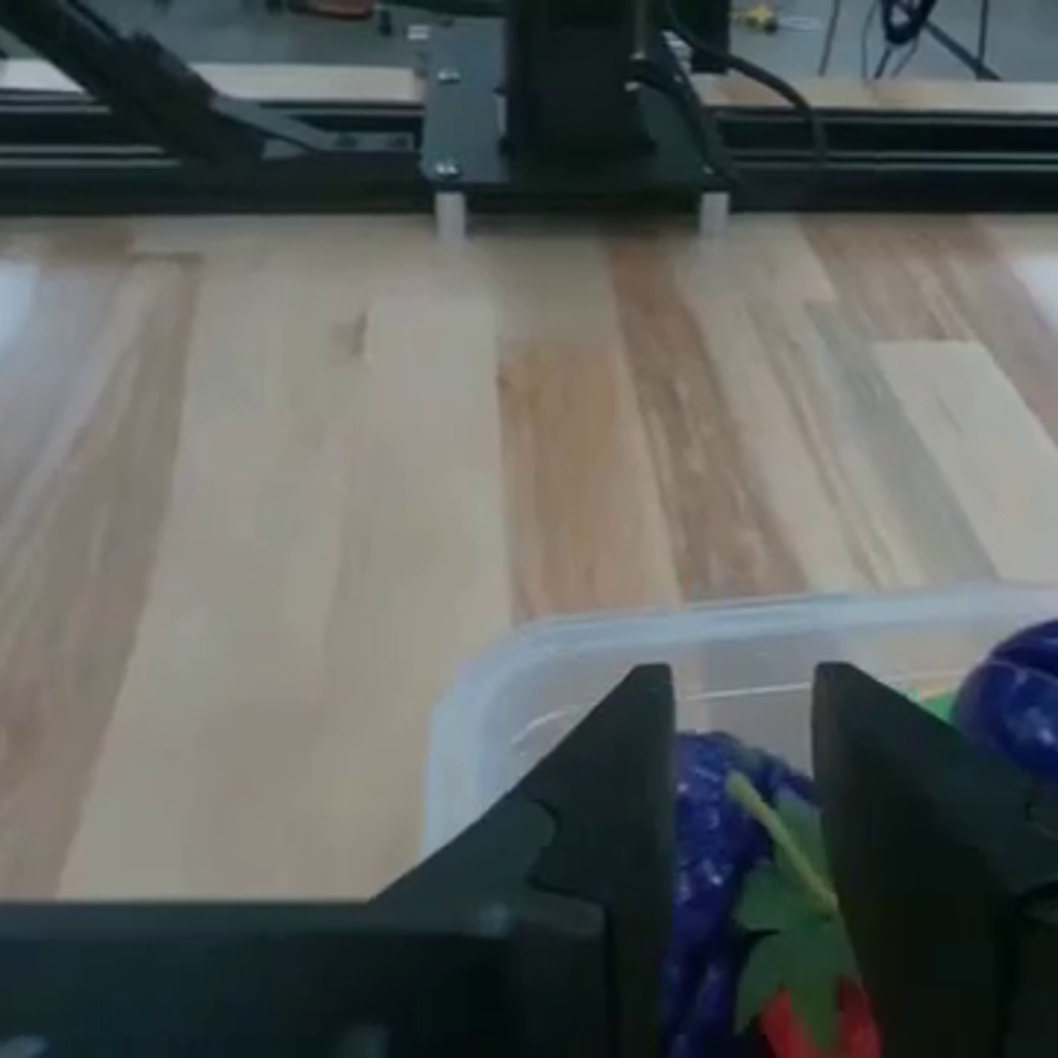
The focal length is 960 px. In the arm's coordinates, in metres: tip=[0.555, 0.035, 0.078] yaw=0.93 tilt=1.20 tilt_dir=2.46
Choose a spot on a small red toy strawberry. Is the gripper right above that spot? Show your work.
Small red toy strawberry: at (797, 994)
Spot straight below the gripper: (699, 881)
Error right in the picture ≈ 0.012 m
Error up in the picture ≈ -0.016 m
Picture right, in the arm's axes = (cos(yaw), sin(yaw)) = (cos(0.93), sin(0.93)) = (0.598, 0.802)
Picture up, in the arm's axes = (-sin(yaw), cos(yaw)) = (-0.802, 0.598)
Move = error right × picture right + error up × picture up = 0.012 × (0.598, 0.802) + (-0.016) × (-0.802, 0.598) = (0.020, 0.000) m
Goal = tip + move = (0.555, 0.035) + (0.020, 0.000) = (0.575, 0.035) m
Distance to move = √(0.020² + 0.000²) = 0.02000 m
Lined up (within 0.02 m)? 0.02000 ≥ 0.02, so no
